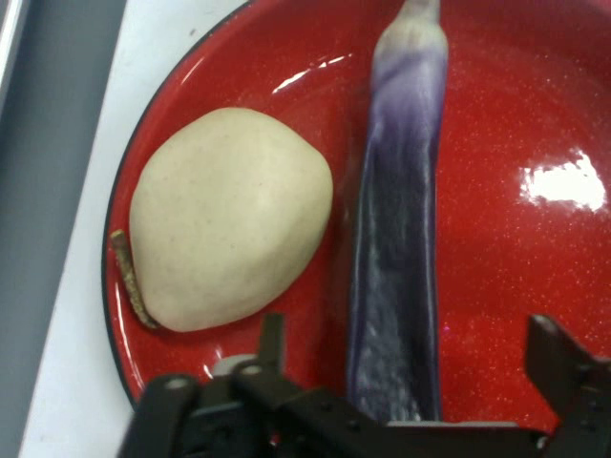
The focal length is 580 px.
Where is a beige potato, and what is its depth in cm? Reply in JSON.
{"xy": [228, 244], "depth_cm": 20.1}
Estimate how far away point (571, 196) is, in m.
0.239
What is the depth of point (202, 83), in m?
0.248
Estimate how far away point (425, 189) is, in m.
0.222
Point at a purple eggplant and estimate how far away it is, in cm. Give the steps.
Pixel: (400, 230)
Edges: (357, 210), (435, 211)
Size in the image = √((435 − 357)² + (211 − 210)²) = 78 px
Actual size ≈ 3.0 cm
Depth = focal length × actual size / size in the image = 580 × 3.0 / 78 = 22.3 cm
